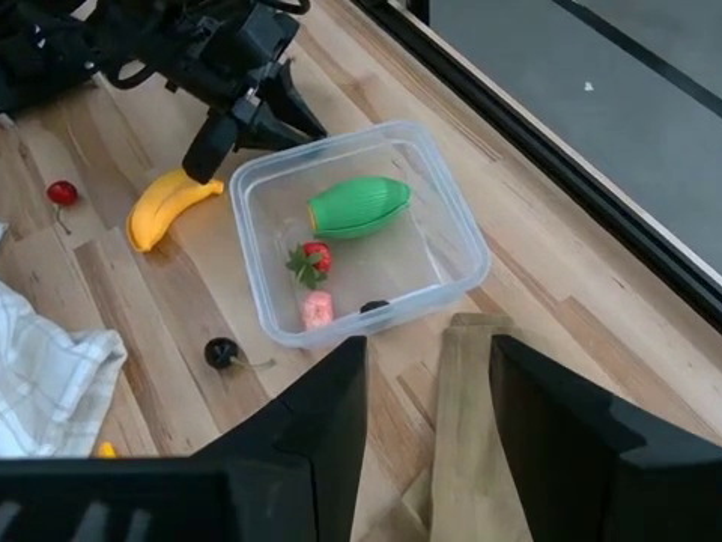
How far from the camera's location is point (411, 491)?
337mm

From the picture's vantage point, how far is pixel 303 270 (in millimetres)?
406

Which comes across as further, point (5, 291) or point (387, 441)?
point (5, 291)

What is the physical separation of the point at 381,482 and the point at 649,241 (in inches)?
11.58

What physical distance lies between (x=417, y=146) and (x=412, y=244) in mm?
90

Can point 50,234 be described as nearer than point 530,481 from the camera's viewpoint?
No

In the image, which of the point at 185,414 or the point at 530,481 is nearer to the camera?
the point at 530,481

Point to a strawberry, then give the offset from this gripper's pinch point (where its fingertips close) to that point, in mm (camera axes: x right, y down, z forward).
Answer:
(312, 259), offset (-55, -28, 289)

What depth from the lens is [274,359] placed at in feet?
1.289

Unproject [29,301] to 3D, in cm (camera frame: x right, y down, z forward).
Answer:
(-28.8, 2.7, 43.8)

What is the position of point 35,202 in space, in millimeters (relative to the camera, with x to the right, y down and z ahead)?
(-318, -67, 492)

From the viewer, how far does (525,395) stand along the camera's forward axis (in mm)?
81

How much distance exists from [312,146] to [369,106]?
0.442ft

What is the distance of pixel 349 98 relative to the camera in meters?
0.526

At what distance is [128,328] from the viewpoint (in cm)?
41.7

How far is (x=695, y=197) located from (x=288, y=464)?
5.738 ft

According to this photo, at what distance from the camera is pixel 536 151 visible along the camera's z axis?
1.499ft

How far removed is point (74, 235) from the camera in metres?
0.469
